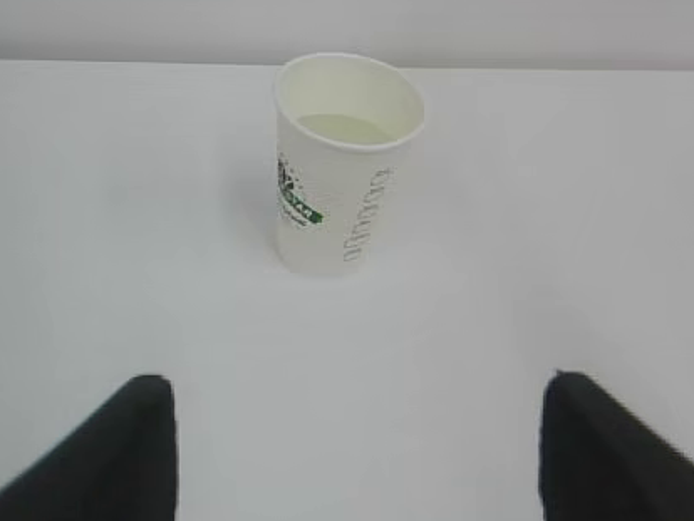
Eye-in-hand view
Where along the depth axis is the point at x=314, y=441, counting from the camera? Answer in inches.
Maybe 16.4 inches.

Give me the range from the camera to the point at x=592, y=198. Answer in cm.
It's about 58.4 centimetres away.

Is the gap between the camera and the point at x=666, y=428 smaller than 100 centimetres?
yes

